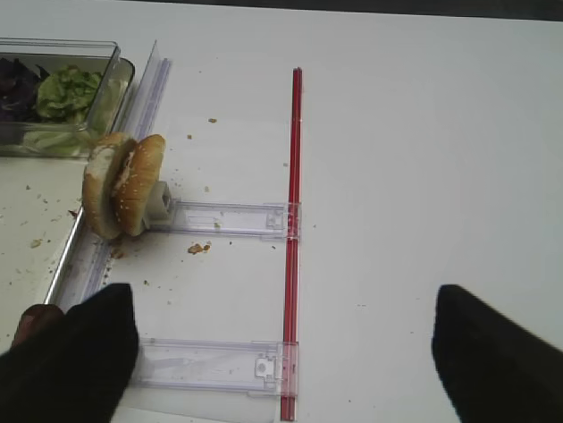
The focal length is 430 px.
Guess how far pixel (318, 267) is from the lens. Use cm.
37.7
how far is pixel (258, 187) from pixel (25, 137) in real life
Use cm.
22.5
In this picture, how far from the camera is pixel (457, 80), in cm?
52.1
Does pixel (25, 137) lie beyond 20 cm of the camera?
Yes
